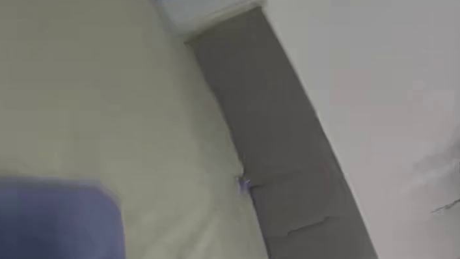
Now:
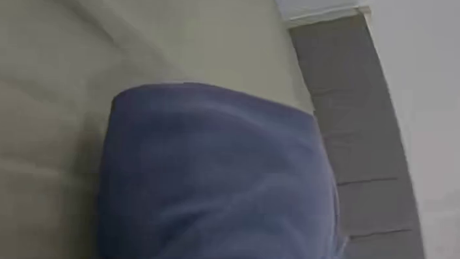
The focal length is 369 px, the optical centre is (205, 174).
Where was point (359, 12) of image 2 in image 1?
[256, 5]
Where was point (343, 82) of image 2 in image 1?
[250, 80]
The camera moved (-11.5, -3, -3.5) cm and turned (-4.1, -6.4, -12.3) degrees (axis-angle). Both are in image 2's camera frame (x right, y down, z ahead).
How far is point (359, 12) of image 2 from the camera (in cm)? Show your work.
Match in image 1: (256, 5)
Lens distortion: too large to triangulate
Depth ~ 122.3 cm
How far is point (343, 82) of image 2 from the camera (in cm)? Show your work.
Match in image 1: (250, 80)
Lens distortion: too large to triangulate
Depth ~ 114.3 cm
